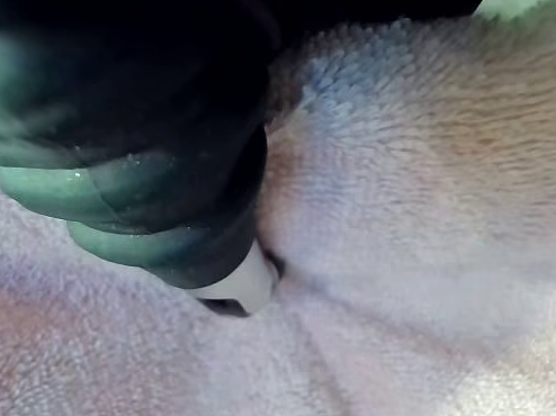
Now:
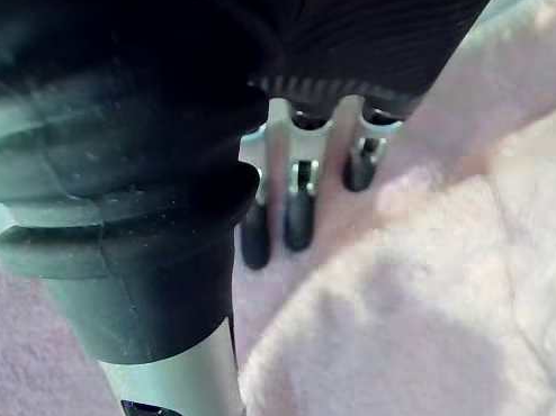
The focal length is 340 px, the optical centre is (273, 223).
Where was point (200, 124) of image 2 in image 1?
on the gripper
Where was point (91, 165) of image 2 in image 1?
on the gripper
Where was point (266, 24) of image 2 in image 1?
on the gripper
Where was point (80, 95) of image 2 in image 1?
on the gripper
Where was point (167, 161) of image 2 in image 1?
on the gripper
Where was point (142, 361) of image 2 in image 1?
on the gripper
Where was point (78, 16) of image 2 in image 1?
on the gripper
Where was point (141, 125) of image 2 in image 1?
on the gripper
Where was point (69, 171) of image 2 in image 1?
on the gripper
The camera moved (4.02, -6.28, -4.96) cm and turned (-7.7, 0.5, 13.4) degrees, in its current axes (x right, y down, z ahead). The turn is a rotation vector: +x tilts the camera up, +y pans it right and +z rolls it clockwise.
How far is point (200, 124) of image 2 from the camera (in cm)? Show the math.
Same point in image 1: it moves with the camera, so can't triangulate
Depth: about 6.2 cm
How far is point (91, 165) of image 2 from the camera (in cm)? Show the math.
Same point in image 1: it moves with the camera, so can't triangulate
Depth: about 5.6 cm
